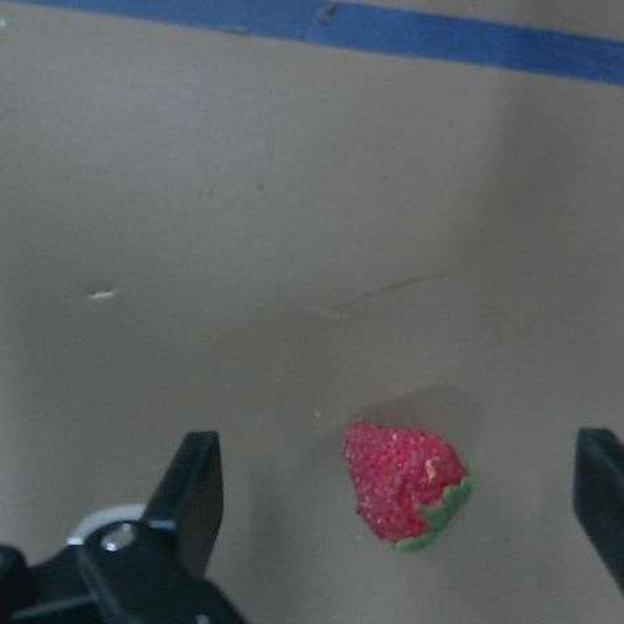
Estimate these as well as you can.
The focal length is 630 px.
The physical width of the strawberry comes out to 3cm.
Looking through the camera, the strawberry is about 16cm away.
